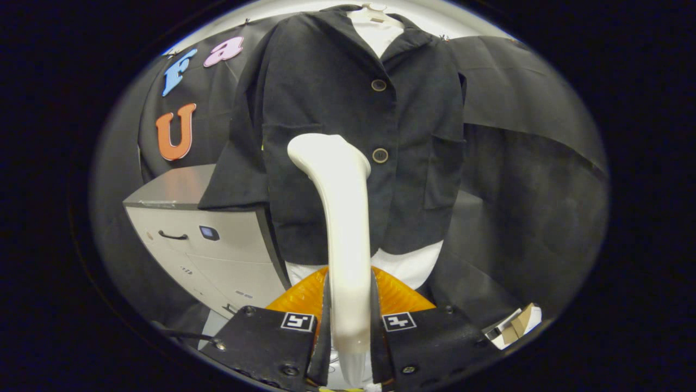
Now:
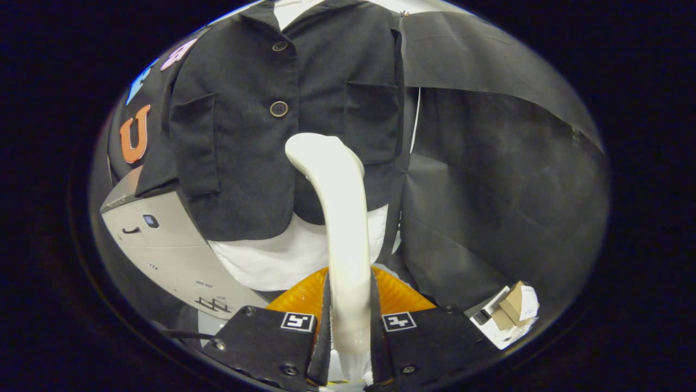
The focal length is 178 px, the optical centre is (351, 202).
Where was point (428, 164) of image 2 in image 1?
[465, 199]
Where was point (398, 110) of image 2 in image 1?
[463, 160]
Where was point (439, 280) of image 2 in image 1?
[460, 303]
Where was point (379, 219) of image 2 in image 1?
[434, 252]
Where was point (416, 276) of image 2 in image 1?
[439, 302]
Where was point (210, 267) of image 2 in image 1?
[260, 282]
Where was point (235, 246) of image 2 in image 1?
[310, 269]
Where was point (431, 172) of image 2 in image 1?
[467, 207]
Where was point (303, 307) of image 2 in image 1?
on the gripper
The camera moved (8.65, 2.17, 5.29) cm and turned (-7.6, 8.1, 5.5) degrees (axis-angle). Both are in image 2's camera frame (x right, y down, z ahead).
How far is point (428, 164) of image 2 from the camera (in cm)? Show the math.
Same point in image 1: (465, 199)
Lens distortion: too large to triangulate
Depth by eye ≈ 80.5 cm
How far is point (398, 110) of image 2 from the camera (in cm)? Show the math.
Same point in image 1: (463, 160)
Lens distortion: too large to triangulate
Depth by eye ≈ 24.9 cm
